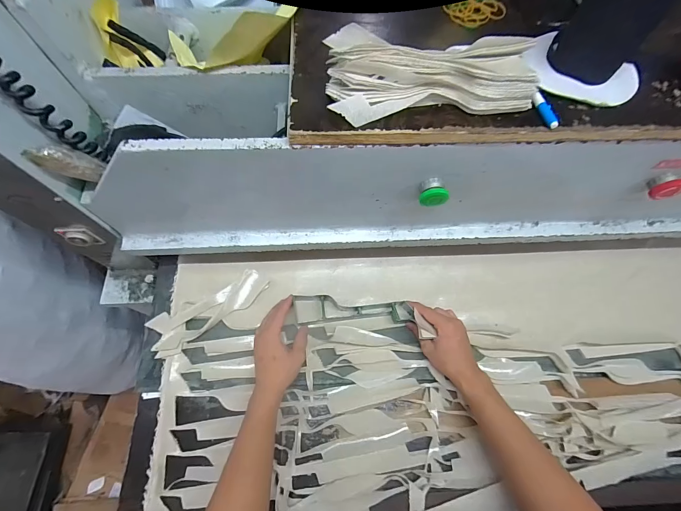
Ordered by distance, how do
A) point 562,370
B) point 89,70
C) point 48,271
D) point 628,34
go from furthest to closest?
point 48,271
point 562,370
point 89,70
point 628,34

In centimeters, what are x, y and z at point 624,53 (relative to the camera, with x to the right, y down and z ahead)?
(31.6, -22.5, 35.2)

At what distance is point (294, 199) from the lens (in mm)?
760

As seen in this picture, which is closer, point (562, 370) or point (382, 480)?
point (382, 480)

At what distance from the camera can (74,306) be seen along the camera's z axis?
824 millimetres

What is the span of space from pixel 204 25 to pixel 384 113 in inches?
14.76

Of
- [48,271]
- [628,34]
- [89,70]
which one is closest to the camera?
[628,34]

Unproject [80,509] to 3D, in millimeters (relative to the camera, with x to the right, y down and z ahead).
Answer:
(-1066, 1038, 1288)

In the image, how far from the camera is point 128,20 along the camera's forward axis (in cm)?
46.7

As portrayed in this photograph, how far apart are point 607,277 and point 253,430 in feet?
2.244

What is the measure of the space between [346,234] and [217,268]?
257mm

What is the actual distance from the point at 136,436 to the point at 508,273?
719 mm

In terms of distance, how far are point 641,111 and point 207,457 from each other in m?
0.753

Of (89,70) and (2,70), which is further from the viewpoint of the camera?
(89,70)

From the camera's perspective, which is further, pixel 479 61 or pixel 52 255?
pixel 52 255

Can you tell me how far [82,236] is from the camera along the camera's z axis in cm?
49.8

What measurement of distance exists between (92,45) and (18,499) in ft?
5.689

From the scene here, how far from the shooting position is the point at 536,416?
1.643 feet

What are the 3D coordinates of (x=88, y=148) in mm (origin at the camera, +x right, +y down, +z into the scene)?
(-336, -142, 419)

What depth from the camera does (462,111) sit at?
0.351 meters

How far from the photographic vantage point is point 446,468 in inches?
18.67

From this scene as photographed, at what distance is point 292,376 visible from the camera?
488 millimetres

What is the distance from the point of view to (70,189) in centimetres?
42.1
